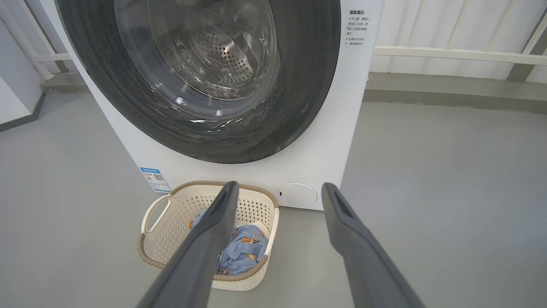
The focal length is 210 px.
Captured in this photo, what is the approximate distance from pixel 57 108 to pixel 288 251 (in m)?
1.694

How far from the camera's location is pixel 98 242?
57.6 centimetres

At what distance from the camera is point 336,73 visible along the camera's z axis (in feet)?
1.137

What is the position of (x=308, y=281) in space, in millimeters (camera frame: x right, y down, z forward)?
(82, 285, 471)

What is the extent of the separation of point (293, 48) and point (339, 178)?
1.007 ft

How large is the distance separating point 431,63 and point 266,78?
1.162m

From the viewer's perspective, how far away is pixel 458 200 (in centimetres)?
60.9

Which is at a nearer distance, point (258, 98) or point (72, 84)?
point (258, 98)

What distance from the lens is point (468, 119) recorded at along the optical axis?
92.8 centimetres

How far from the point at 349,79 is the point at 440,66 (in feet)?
3.674

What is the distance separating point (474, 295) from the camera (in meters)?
0.423

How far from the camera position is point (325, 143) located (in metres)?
0.441

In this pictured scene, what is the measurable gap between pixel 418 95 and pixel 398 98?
95 millimetres

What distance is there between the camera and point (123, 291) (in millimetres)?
477

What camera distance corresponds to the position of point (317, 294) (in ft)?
1.481

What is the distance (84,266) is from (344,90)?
0.743 m

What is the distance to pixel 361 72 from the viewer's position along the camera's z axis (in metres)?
0.339

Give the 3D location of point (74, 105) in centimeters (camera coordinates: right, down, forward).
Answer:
(-124.7, -30.7, 129.9)

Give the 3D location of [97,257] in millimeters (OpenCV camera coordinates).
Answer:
(-462, 272, 544)

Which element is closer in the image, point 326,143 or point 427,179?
point 326,143

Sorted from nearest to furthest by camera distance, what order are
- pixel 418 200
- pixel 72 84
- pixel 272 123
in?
pixel 272 123 < pixel 418 200 < pixel 72 84

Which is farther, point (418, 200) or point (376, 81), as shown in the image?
point (376, 81)

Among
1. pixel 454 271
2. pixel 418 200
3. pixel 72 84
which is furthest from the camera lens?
pixel 72 84
